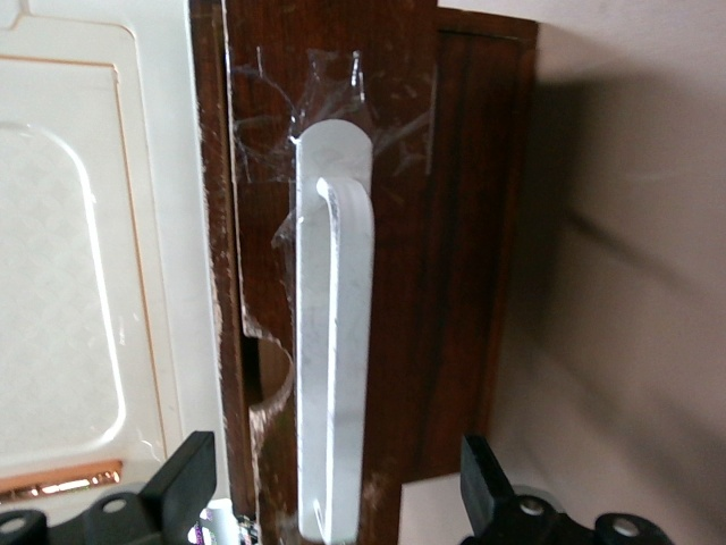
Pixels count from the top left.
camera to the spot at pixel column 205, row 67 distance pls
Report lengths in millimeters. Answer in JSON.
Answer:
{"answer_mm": 238}
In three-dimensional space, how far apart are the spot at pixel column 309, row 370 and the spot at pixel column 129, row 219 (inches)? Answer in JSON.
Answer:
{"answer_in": 6.0}
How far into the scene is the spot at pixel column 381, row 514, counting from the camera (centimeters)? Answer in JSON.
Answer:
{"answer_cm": 25.4}
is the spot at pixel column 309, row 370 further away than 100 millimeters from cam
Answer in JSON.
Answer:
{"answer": true}
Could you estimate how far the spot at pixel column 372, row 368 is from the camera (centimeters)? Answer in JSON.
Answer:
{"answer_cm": 31.9}
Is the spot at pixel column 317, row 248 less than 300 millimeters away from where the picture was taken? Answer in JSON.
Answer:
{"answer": true}
